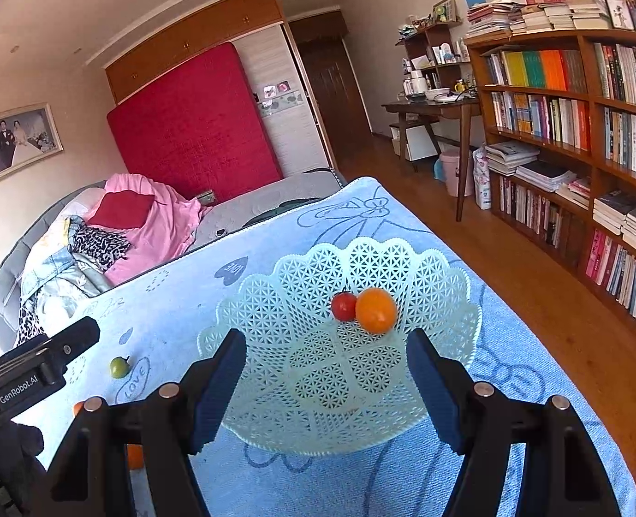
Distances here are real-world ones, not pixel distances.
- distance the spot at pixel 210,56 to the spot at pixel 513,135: 2.88 m.
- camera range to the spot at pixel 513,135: 1.11 m.
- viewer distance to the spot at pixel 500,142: 1.31 m.
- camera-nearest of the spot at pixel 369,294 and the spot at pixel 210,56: The spot at pixel 369,294.
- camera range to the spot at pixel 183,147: 2.73 m.
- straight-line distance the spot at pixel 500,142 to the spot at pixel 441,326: 1.64 m.
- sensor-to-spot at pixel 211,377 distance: 0.08 m.
